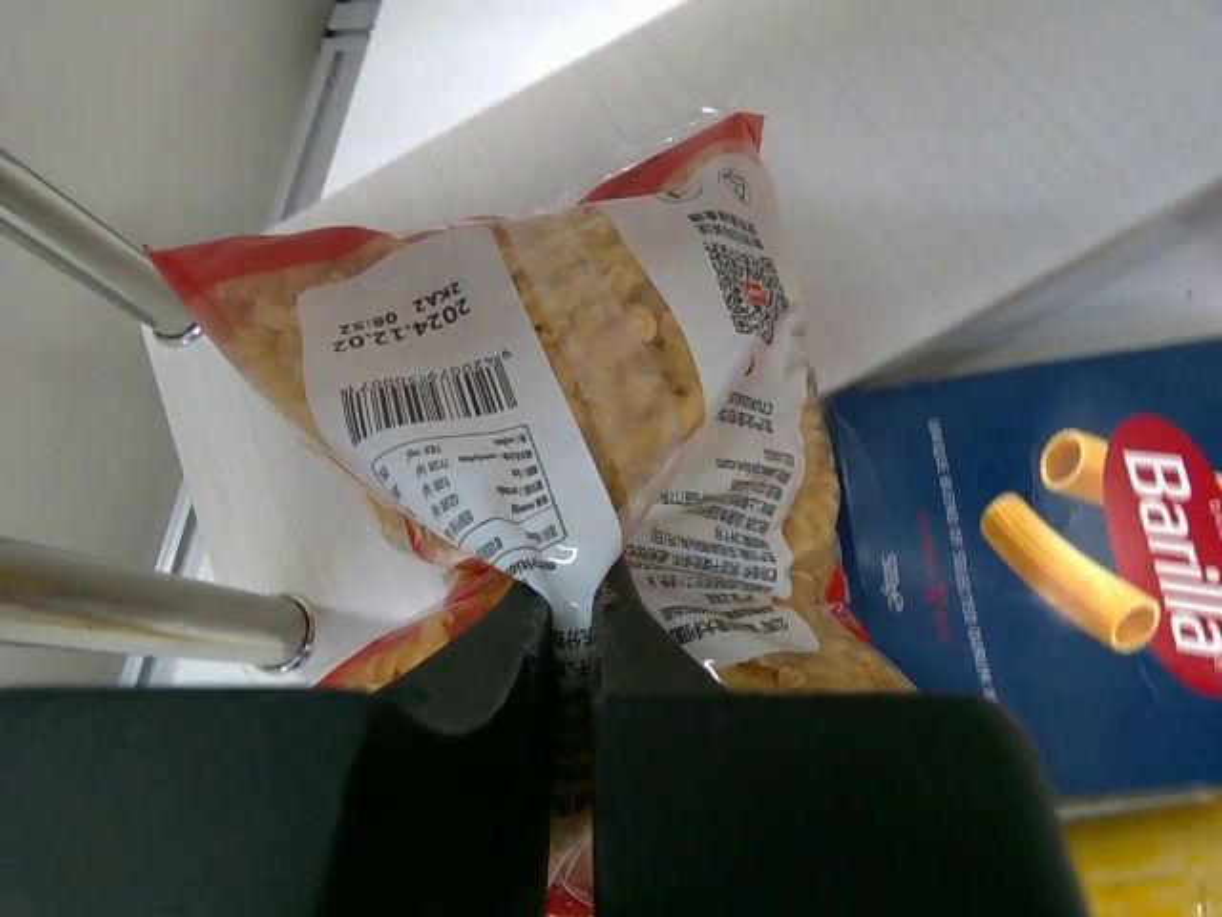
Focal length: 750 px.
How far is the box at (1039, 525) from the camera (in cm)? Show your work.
Real size ≈ 13.6 cm
Opposite edges: (1025, 368), (1064, 794)
Apparent size = √((1064 - 1025)² + (794 - 368)²) = 428 px
Depth = focal length · real size / apparent size = 750 · 13.6 / 428 = 23.8 cm
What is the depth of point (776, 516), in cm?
16.6
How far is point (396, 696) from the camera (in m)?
0.07
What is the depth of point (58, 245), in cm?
26.5
